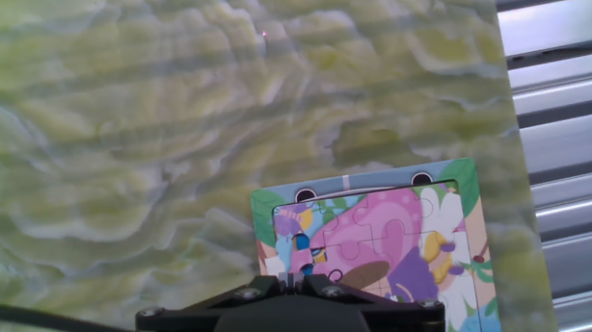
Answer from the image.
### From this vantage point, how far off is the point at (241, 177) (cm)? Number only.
28.4

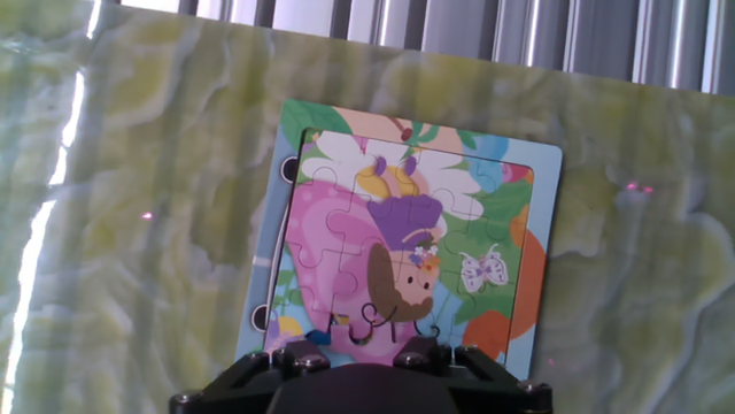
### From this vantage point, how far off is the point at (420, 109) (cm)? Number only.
27.7

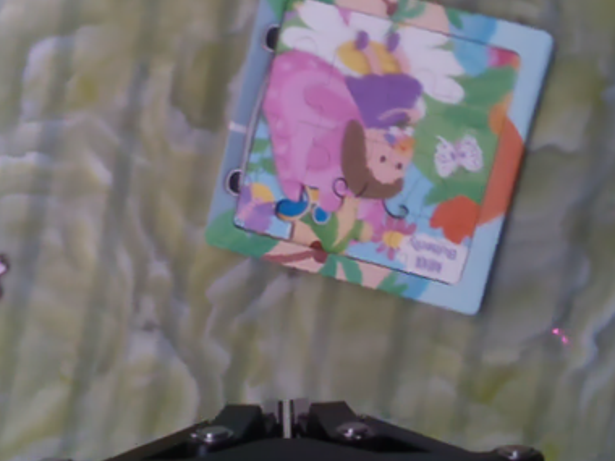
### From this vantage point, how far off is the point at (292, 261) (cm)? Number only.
38.1

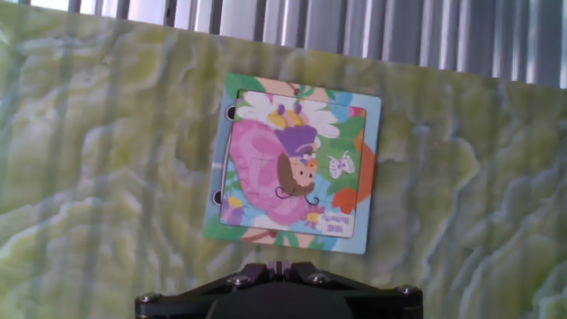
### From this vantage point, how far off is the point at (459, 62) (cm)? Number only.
40.8

